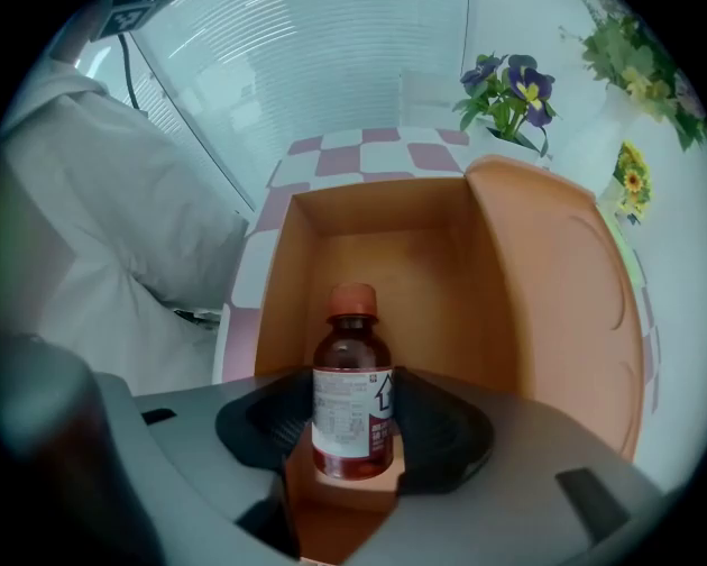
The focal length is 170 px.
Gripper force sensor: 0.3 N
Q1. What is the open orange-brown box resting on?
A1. The box is on a pink and white checkered surface.

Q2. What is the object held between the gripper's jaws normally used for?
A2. Holding liquid

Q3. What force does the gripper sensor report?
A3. 0.3 N

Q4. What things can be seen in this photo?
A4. Bottle, gripper, open box, checkered surface, flowers, blinds, white fabric

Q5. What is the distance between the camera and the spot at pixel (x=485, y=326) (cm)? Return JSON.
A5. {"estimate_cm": 9.5}

